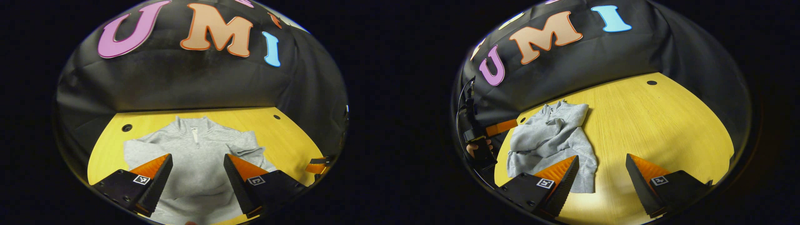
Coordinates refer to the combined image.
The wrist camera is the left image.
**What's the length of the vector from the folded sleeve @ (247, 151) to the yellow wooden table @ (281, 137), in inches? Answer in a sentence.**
Measured point to point, the folded sleeve @ (247, 151) and the yellow wooden table @ (281, 137) are 11.4 inches apart.

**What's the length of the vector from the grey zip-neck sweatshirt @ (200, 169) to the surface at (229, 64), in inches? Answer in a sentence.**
Measured point to point, the grey zip-neck sweatshirt @ (200, 169) and the surface at (229, 64) are 17.6 inches apart.

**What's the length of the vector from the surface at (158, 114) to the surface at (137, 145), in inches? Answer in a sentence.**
Measured point to point, the surface at (158, 114) and the surface at (137, 145) are 10.0 inches apart.

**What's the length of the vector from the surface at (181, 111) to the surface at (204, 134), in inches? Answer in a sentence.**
Measured point to point, the surface at (181, 111) and the surface at (204, 134) are 8.5 inches apart.

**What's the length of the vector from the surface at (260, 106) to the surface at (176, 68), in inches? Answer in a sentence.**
Measured point to point, the surface at (260, 106) and the surface at (176, 68) are 22.5 inches apart.

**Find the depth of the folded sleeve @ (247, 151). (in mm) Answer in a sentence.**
The distance from the camera to the folded sleeve @ (247, 151) is 245 millimetres.

